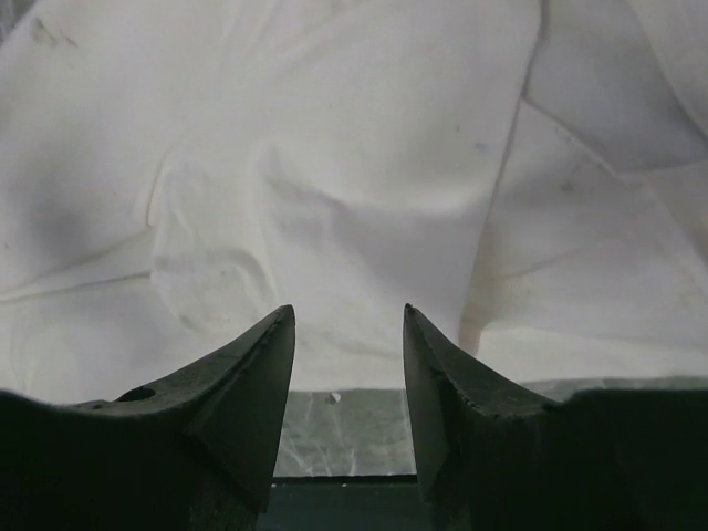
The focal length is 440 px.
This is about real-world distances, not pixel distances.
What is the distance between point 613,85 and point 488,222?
0.066 m

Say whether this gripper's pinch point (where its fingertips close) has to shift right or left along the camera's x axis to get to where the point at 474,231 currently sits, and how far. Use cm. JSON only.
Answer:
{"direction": "right", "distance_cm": 5.3}

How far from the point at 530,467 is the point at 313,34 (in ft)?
0.574

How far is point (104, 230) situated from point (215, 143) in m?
0.127

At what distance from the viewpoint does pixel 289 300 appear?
0.824 feet

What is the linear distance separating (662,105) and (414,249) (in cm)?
10.7

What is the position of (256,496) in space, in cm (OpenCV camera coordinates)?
(-2.4, 5.3, 9.8)

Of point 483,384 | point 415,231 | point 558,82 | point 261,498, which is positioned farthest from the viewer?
point 415,231

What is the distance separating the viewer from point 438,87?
165 millimetres

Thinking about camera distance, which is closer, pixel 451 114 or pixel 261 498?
pixel 261 498

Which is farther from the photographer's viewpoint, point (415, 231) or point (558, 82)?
point (415, 231)

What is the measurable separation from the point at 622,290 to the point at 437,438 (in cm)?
13.4

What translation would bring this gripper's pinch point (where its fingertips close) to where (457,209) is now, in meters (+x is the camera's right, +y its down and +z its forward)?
(0.045, -0.041, 0.036)

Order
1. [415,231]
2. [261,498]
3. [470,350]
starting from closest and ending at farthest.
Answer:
[261,498] → [415,231] → [470,350]

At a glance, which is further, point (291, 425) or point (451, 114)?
point (291, 425)

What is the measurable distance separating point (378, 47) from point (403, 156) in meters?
0.043

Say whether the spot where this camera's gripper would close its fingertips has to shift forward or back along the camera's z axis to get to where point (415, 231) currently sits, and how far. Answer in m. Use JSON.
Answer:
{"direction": "forward", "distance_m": 0.049}

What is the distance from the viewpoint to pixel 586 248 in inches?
6.77

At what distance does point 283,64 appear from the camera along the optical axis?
184 mm

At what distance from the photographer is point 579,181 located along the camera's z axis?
0.528ft

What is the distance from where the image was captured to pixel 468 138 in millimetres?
169

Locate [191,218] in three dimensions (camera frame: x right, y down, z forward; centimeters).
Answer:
(-9.6, -2.5, 24.3)

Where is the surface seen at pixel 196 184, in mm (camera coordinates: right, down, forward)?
(-88, -42, 228)

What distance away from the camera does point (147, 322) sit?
1.053 feet

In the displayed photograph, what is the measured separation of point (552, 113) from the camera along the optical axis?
154 mm

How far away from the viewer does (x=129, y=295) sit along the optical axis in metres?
0.313

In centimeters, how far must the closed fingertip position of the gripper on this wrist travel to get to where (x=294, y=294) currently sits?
10.3
